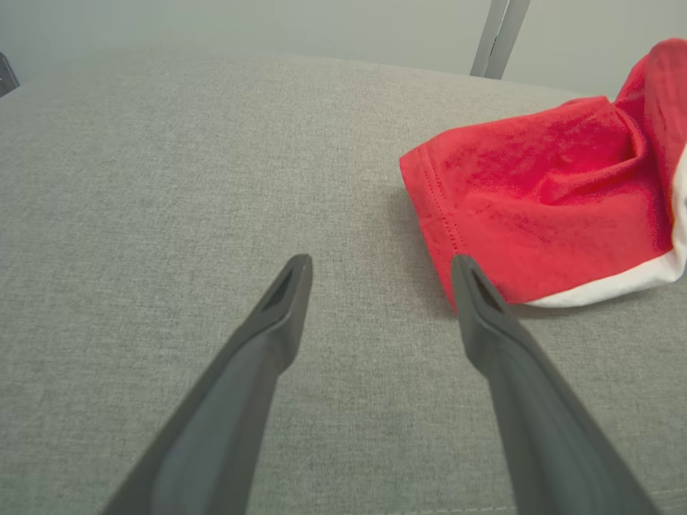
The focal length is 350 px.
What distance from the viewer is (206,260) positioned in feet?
0.601

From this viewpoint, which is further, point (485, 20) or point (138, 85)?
point (485, 20)

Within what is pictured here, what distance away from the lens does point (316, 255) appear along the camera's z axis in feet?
0.625

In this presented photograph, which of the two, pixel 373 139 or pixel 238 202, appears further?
pixel 373 139

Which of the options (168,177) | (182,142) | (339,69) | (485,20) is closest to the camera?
(168,177)

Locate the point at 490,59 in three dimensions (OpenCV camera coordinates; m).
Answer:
(0.304, -0.413, 0.688)

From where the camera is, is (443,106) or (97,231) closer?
(97,231)

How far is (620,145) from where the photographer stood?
0.213 meters

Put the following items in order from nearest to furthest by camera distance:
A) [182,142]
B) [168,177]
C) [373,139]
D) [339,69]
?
[168,177]
[182,142]
[373,139]
[339,69]

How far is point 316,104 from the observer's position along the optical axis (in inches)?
11.75

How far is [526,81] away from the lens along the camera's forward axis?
0.716m

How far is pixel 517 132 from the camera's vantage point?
192mm

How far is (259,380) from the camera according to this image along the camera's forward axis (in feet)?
0.247

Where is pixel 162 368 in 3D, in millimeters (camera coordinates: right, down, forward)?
(-76, 47, 152)

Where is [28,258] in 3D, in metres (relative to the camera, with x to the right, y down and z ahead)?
(-0.156, 0.001, 0.176)

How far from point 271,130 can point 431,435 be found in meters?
0.226

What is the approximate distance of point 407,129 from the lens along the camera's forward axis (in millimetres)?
284

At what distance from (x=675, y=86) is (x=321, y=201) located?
8.93 inches

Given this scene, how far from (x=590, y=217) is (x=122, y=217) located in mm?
256

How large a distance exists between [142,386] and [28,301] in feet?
0.233

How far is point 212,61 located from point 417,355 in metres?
0.363

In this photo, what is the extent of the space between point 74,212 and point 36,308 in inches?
2.39

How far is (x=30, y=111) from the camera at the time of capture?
0.907ft
